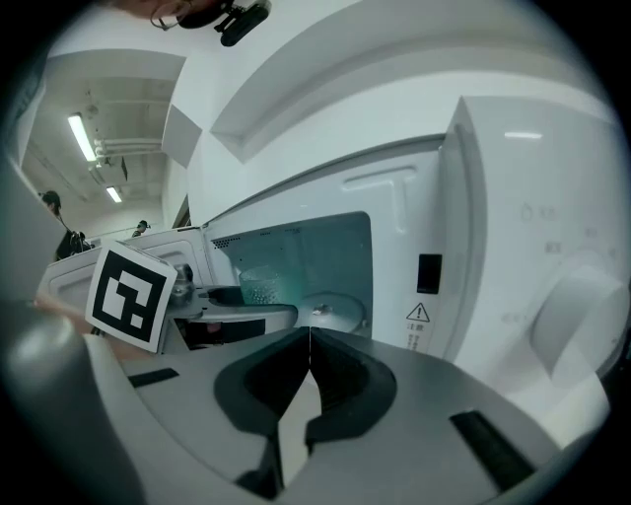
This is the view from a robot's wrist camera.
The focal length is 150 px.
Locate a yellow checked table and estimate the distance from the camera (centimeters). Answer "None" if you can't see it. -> None
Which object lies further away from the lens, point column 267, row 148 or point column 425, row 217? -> point column 267, row 148
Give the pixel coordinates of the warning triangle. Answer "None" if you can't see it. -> column 419, row 313
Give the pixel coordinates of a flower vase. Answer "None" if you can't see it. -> None
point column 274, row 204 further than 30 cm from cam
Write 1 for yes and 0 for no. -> 0
